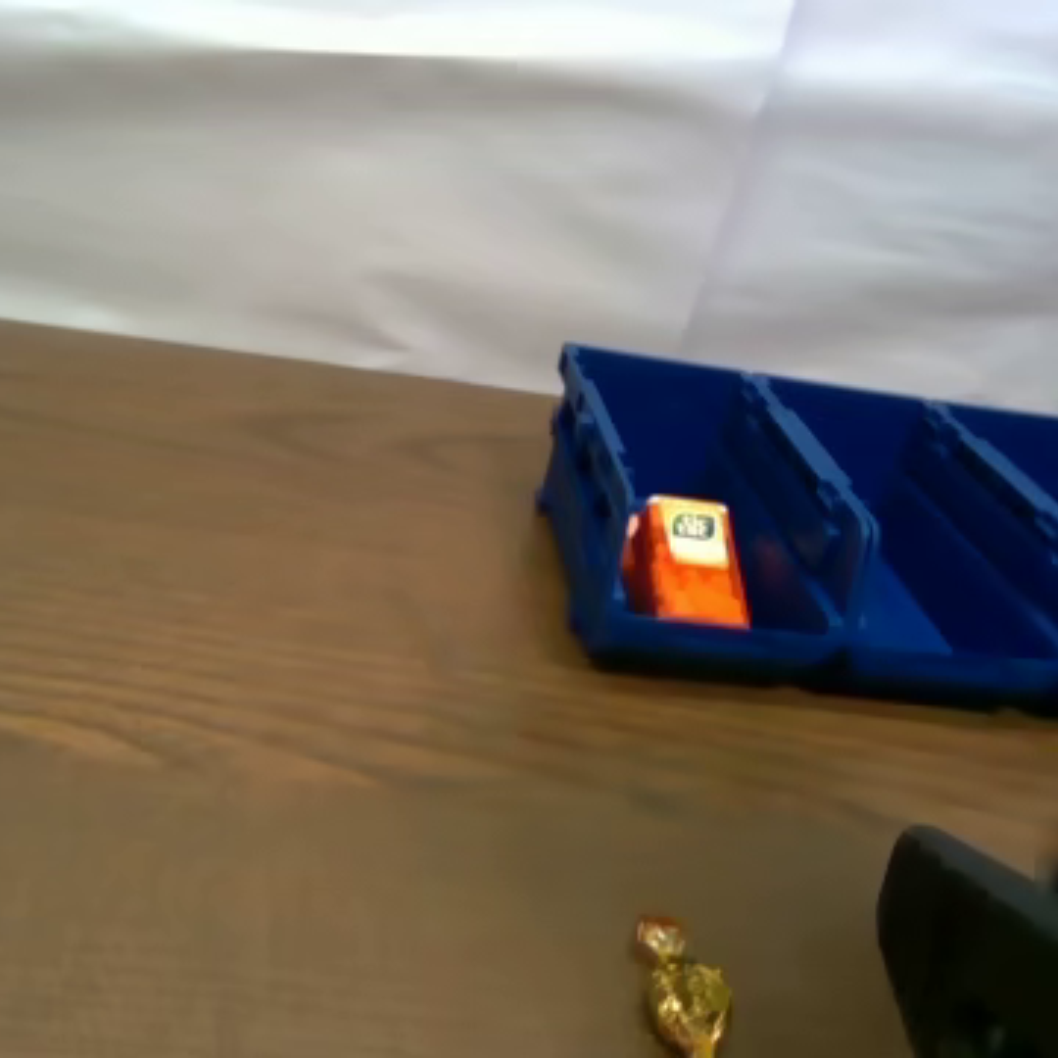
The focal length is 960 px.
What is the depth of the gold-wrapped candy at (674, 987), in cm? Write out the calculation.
True size: about 2.2 cm
Endpoints: (646, 994), (721, 977)
Apparent size = sqrt((721 - 646)^2 + (994 - 977)^2) = 77 px
Distance = focal length * true size / apparent size = 960 * 2.2 / 77 = 27.4 cm
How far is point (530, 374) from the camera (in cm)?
60.6
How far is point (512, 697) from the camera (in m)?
0.371
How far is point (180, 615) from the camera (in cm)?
38.4
